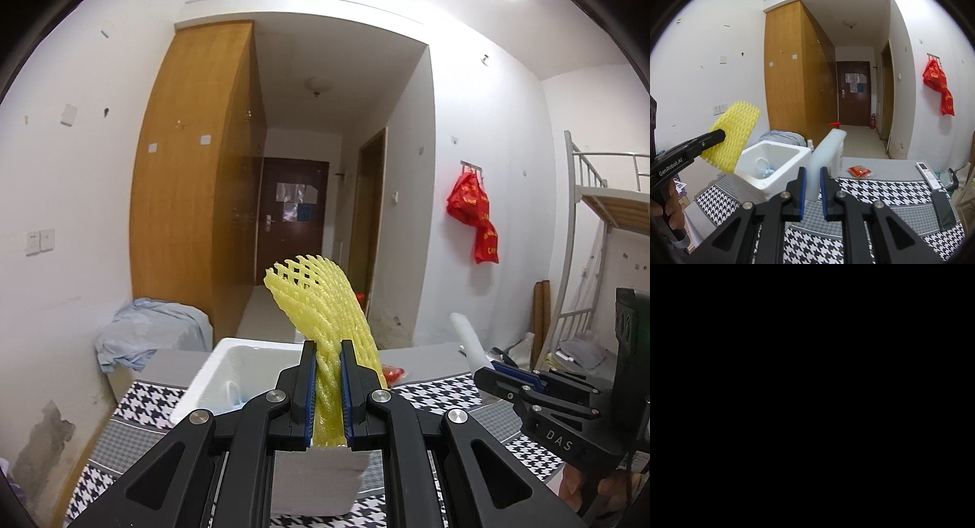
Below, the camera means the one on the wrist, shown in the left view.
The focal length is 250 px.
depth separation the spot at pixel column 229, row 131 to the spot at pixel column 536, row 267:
0.4 meters
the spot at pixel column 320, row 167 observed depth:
3.7 meters
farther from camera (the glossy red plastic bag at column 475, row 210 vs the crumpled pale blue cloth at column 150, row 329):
the glossy red plastic bag
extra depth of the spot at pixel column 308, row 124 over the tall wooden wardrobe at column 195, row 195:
2.0 meters
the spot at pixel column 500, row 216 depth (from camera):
1.5 meters
